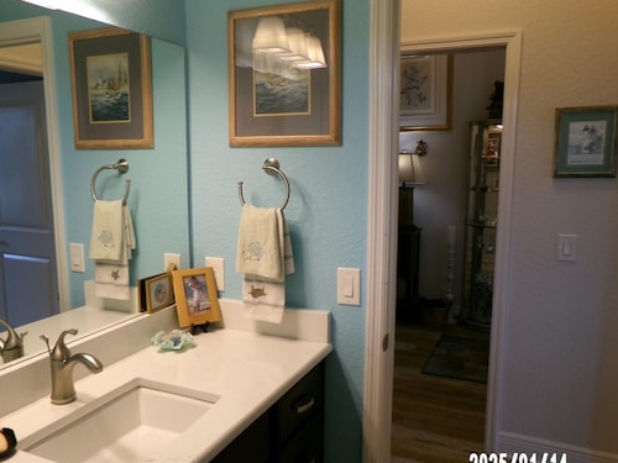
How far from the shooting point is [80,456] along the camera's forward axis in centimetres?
122

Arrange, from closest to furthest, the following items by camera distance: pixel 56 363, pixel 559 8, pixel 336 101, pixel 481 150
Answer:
pixel 56 363, pixel 336 101, pixel 559 8, pixel 481 150

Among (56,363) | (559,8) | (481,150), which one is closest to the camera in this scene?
(56,363)

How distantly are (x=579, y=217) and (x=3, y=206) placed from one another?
7.32 feet

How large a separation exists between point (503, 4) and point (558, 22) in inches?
9.7

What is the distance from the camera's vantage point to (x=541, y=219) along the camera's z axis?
7.70 ft

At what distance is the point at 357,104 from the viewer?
1.55 metres

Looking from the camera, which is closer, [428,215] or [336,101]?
[336,101]

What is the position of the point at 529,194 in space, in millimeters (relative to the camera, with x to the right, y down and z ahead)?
(1023, -172, 2357)

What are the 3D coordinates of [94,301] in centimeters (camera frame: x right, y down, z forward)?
(-66, 22, 154)

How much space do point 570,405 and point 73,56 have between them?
2516 millimetres

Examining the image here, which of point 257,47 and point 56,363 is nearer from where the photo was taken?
point 56,363

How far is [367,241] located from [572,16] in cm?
148

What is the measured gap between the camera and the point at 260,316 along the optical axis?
169 centimetres

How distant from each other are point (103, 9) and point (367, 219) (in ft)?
3.27

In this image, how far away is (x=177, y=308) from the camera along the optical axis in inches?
69.0

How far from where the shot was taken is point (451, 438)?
269cm

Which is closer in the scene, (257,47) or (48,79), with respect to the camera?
(48,79)

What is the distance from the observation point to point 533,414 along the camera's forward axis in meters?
2.46

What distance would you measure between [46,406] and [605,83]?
2.39 metres

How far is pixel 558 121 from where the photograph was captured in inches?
89.5

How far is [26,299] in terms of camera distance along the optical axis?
4.29 feet

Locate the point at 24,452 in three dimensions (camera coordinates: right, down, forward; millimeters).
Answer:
(-598, 464, 1042)
